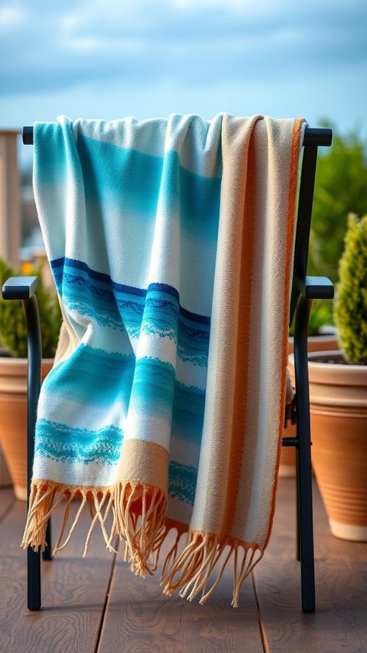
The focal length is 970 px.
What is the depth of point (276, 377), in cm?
184.8
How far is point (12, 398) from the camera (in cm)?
250.9
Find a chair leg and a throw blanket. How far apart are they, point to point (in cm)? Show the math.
Chair leg: pixel (305, 456), depth: about 196.1 cm
Throw blanket: pixel (167, 333), depth: about 184.5 cm
Offset in the image plane: about 37.1 cm
Depth offset = 196.1 - 184.5 = 11.6 cm
Total distance = sqrt(offset in the image plane^2 + depth offset^2) = sqrt(37.1^2 + 11.6^2) = 38.9 cm
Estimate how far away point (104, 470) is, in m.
1.86
